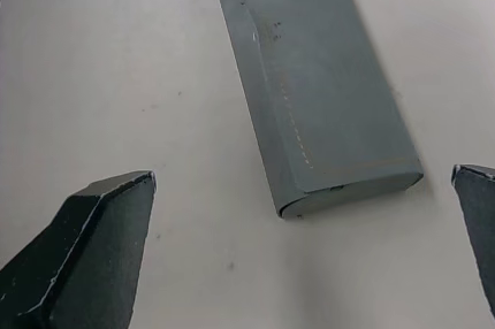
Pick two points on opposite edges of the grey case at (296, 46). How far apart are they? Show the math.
Physical size ≈ 5.4 cm
Opposite edges: (237, 63), (363, 29)
Size in pixels = √((363 - 237)² + (63 - 29)²) = 131 px
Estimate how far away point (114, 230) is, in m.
0.08
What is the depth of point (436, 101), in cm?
19.9
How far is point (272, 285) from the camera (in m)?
0.16
